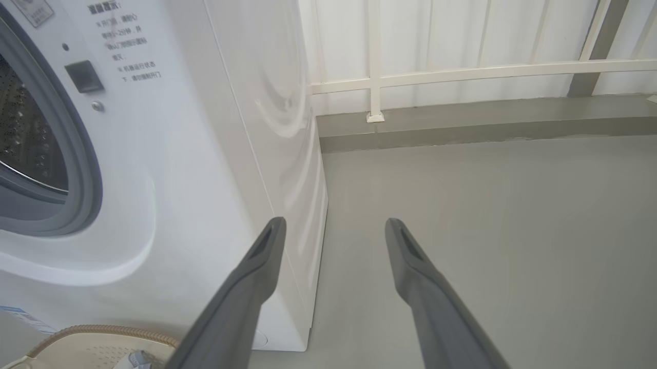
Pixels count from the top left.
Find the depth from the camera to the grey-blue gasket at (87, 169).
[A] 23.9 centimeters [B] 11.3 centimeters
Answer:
A
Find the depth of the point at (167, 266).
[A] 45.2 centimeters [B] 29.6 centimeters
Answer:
B
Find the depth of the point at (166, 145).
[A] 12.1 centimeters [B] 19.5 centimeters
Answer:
B
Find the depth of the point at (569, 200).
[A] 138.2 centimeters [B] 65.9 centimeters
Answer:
B
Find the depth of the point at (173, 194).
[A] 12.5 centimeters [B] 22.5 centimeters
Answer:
B
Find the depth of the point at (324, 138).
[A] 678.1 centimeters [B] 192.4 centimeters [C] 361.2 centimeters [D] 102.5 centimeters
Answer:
D
